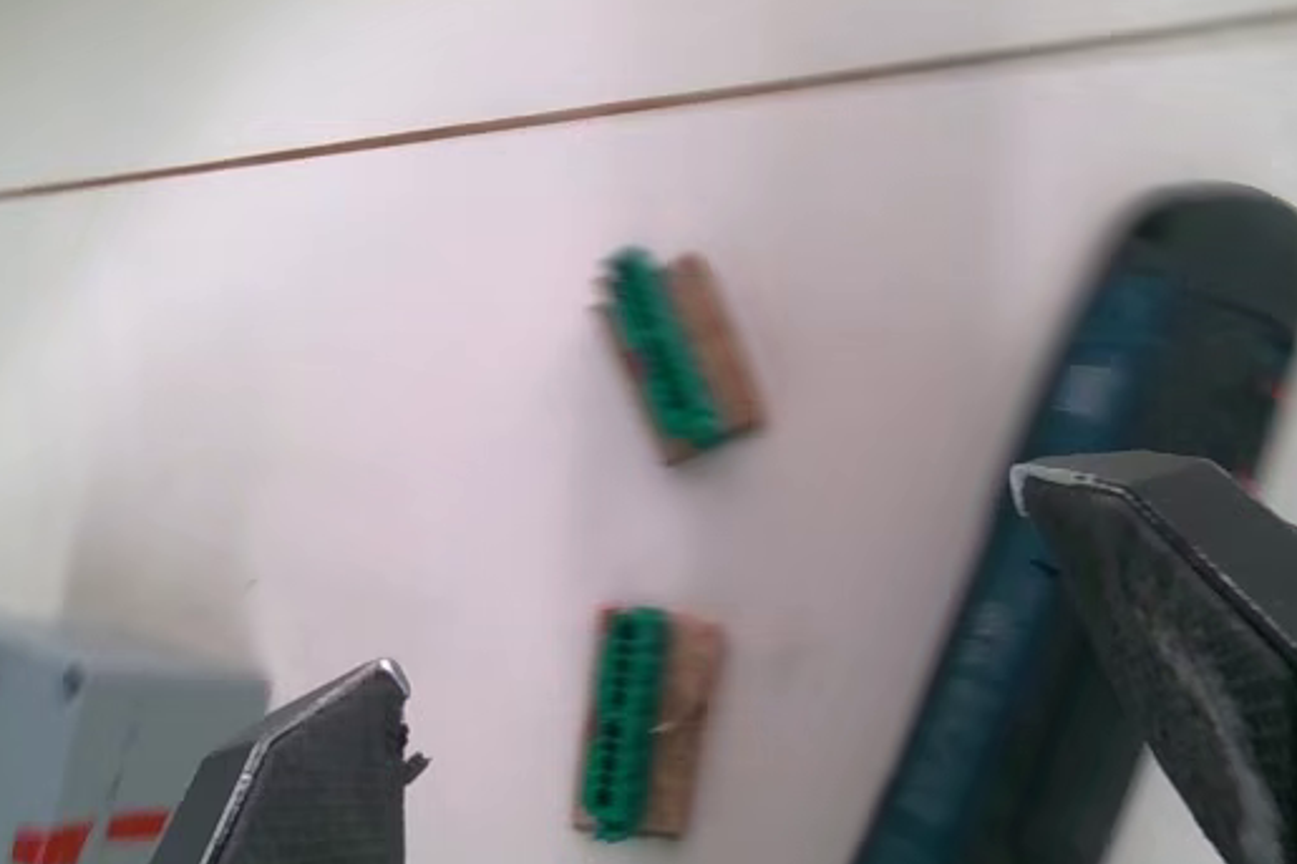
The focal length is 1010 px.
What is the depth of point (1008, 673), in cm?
14.4
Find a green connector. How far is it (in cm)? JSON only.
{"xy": [640, 633], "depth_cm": 18.6}
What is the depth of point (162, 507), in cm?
24.1
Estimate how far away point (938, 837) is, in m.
0.143
